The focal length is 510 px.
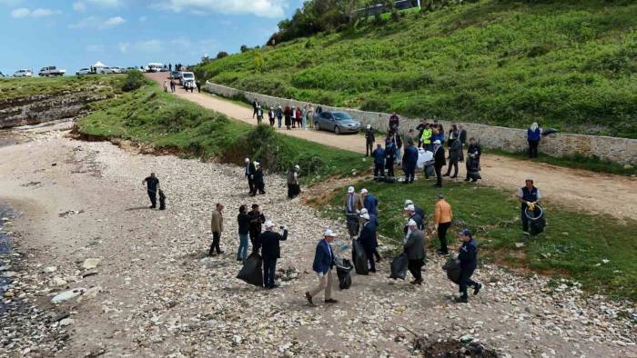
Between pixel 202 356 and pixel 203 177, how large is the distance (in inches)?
836

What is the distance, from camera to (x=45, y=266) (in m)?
18.7

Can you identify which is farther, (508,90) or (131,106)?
(131,106)

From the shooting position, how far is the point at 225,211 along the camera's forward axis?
23.8 meters

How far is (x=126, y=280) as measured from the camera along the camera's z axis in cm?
1650

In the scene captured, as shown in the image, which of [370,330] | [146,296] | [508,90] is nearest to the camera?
[370,330]

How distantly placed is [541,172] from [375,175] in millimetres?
7276

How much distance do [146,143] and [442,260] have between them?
34.5m

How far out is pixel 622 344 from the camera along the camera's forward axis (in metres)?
10.7

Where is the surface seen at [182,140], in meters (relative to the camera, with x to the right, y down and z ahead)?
(-11.05, -3.14, 41.22)

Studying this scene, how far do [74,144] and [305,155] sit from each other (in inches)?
1183

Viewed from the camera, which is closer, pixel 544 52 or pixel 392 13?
pixel 544 52

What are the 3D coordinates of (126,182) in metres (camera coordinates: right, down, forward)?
(-12.25, 0.20, 32.47)

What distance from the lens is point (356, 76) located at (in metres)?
48.9

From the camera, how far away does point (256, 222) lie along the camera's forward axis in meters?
16.2

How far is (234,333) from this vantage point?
12.3 m

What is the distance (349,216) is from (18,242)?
1526 cm

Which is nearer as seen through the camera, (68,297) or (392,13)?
(68,297)

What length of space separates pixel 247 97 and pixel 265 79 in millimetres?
4080

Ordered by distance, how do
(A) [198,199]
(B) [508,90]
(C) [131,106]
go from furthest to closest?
1. (C) [131,106]
2. (B) [508,90]
3. (A) [198,199]

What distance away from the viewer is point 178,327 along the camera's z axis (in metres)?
12.9

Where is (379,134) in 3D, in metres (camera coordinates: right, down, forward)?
(4.12, -2.96, 34.06)

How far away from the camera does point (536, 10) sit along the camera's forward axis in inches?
2121
